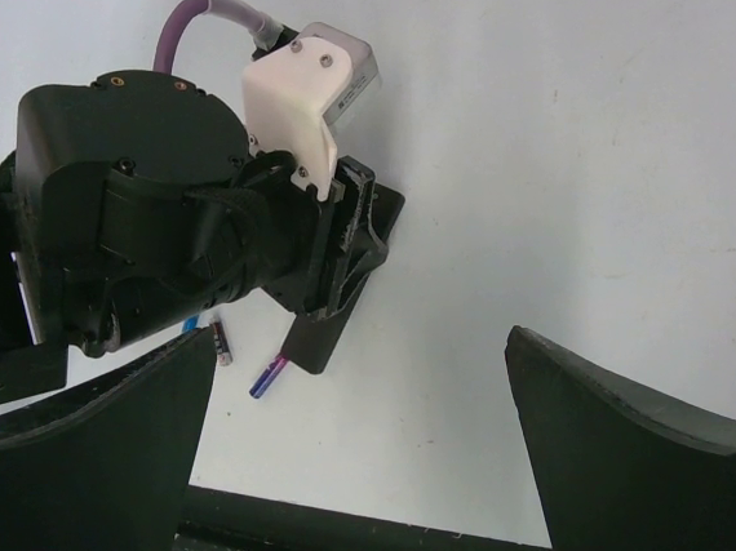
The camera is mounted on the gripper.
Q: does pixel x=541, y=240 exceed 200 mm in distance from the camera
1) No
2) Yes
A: 2) Yes
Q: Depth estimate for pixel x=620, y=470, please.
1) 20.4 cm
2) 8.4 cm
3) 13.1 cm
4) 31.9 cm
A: 2) 8.4 cm
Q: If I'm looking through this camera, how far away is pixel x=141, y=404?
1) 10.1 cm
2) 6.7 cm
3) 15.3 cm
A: 1) 10.1 cm
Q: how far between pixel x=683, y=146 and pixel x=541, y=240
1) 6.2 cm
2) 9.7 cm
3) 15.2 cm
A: 2) 9.7 cm
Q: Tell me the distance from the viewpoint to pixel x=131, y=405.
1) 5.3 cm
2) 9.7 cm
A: 2) 9.7 cm
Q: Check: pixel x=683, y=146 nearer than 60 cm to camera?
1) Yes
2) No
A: 1) Yes
